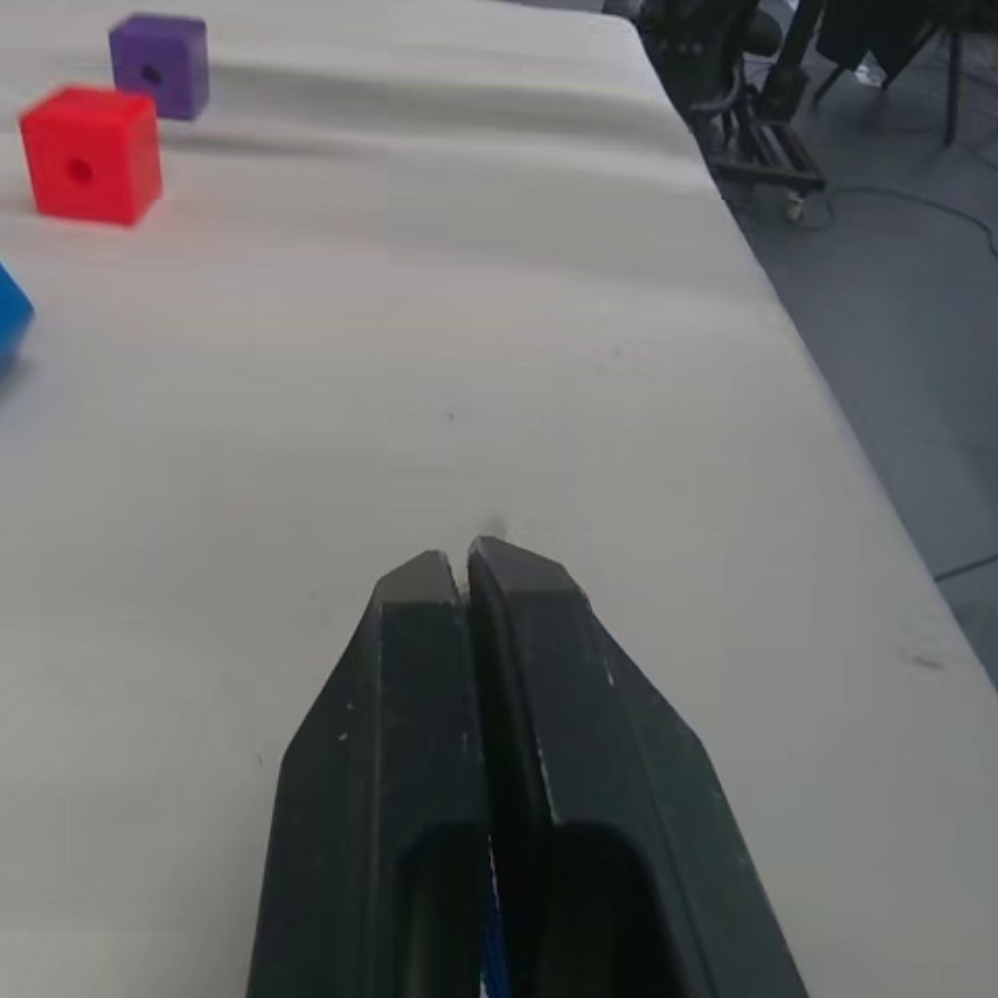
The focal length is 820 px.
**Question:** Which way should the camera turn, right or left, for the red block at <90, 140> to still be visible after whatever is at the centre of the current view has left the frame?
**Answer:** left

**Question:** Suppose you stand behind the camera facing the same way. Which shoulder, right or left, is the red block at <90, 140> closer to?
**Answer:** left

